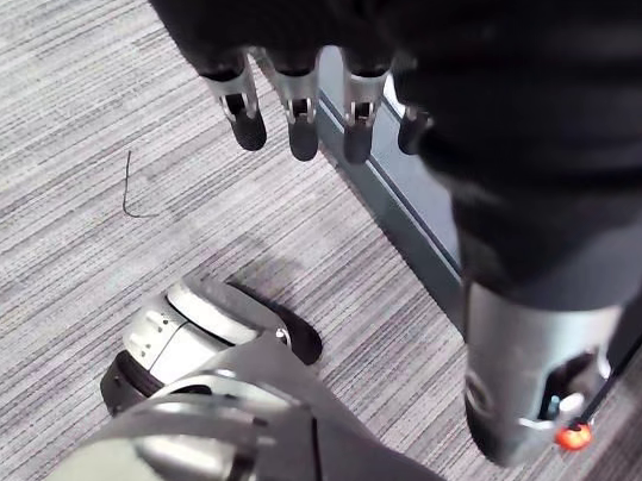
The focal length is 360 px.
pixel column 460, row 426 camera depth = 57.1 cm.
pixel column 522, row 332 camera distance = 8.8 cm.
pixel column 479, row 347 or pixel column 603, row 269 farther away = Pixel column 479, row 347.
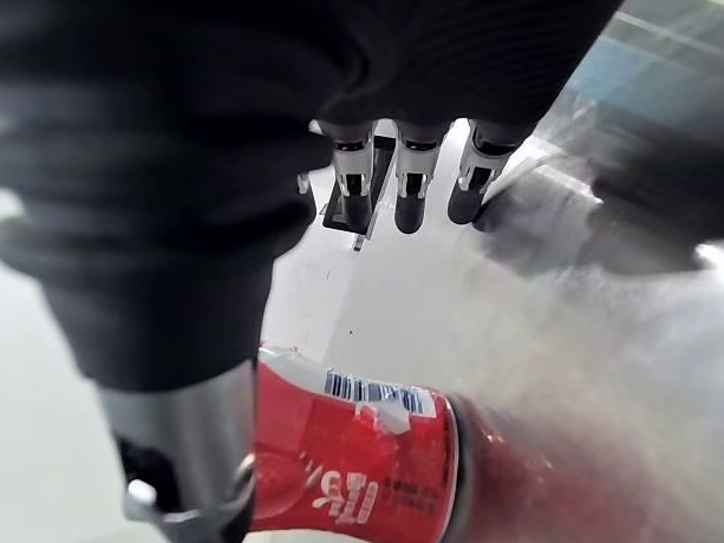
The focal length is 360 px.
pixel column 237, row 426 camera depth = 6.9 cm.
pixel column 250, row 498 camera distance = 7.7 cm.
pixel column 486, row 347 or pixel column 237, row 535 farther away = Pixel column 486, row 347.
